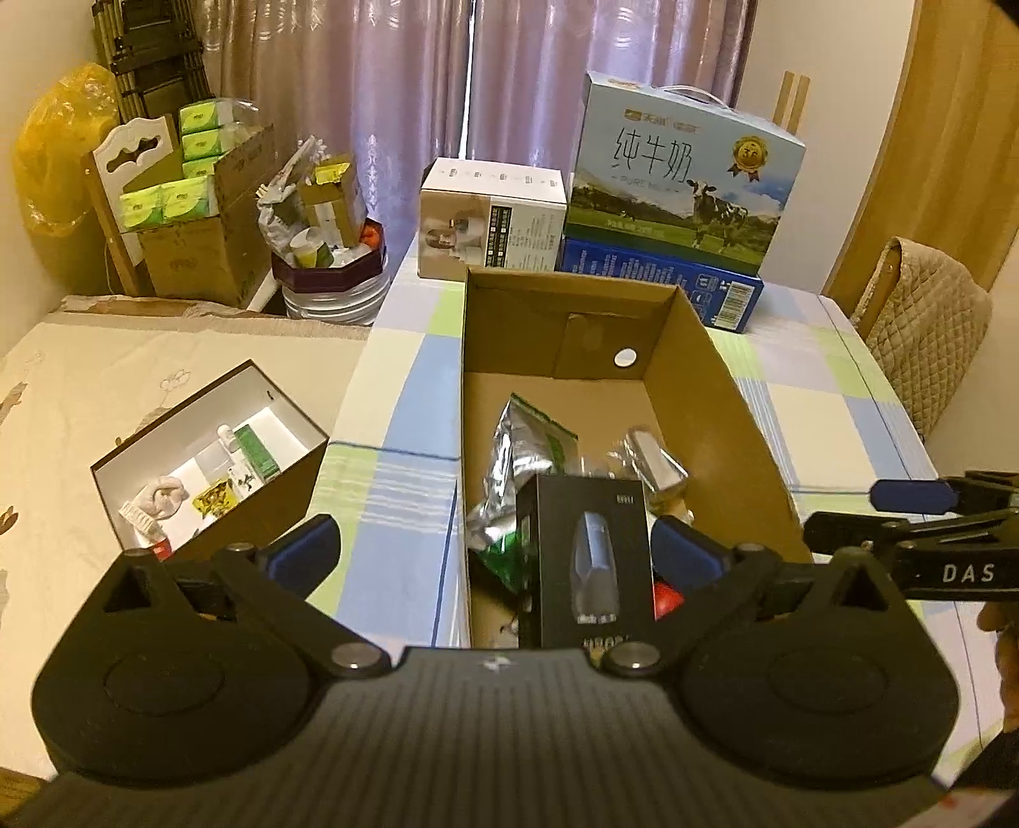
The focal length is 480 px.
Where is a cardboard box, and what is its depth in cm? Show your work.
Location: (490, 214)
Edge pixels: (420, 217), (562, 227)
Apparent size = sqrt((562 - 420)^2 + (227 - 217)^2) = 142 px
Actual size: about 17.4 cm
Distance from the camera = focal length * actual size / apparent size = 480 * 17.4 / 142 = 58.8 cm
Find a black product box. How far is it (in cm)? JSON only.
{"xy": [589, 588], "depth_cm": 26.2}
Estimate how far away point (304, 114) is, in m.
1.337
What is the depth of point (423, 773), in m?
0.039
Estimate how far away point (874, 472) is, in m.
0.454
